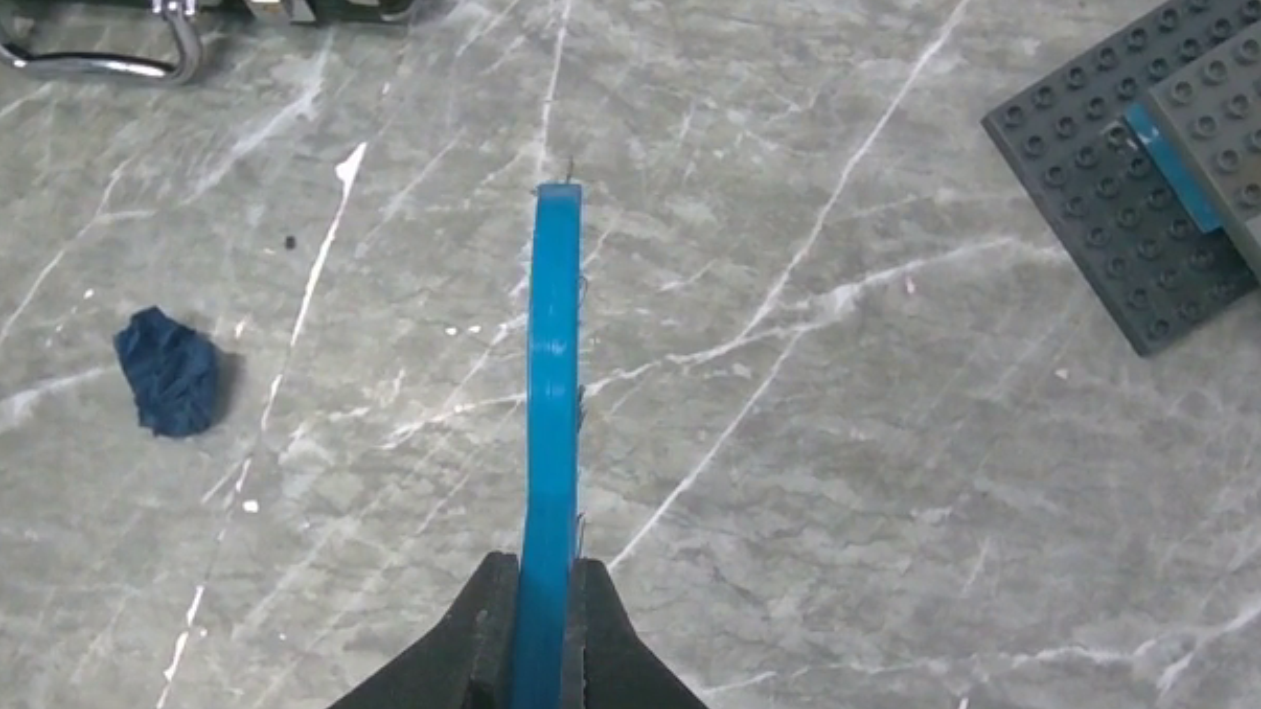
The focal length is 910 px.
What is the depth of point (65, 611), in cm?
41.7
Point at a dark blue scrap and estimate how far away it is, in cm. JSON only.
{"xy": [170, 360], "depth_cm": 40.1}
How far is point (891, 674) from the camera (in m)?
0.398
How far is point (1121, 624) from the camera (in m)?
0.394
